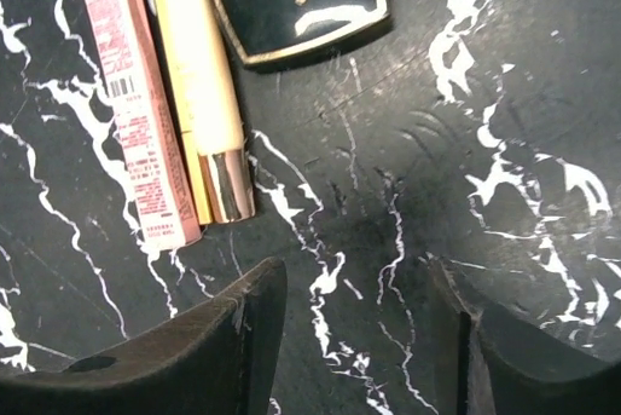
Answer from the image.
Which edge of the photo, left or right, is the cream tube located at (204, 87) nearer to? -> Left.
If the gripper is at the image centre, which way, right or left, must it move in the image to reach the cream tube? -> Left.
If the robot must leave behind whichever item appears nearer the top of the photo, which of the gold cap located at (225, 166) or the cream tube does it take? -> The gold cap.
